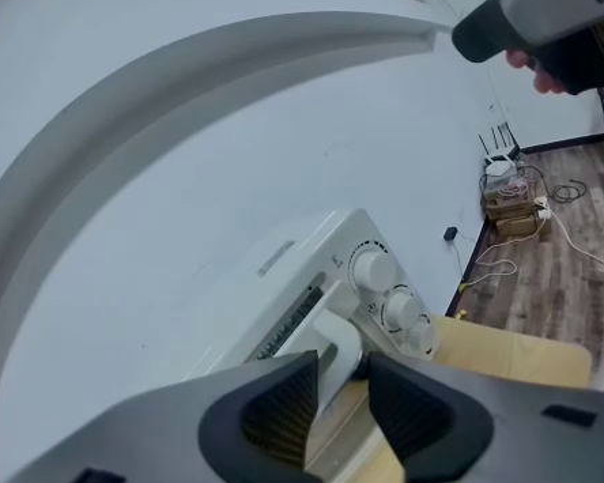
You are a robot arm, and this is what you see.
Distance of point [323, 144] from the lens? In meters, please. Round it. Just the number. -> 0.66
As seen in the photo, which lies farther from the camera: point [499, 219] or the knobs at [380, 270]? -> point [499, 219]
How far off is point [499, 104] from whoever took this picture? In meters, please. Round it. Just the number. -> 1.22
Would point [452, 244] be farther from the viewpoint than point [275, 105]? -> yes
Give me the direct distance from the knobs at [380, 270] to point [255, 87]. In meters, please. Round it. Just the number. -> 0.69
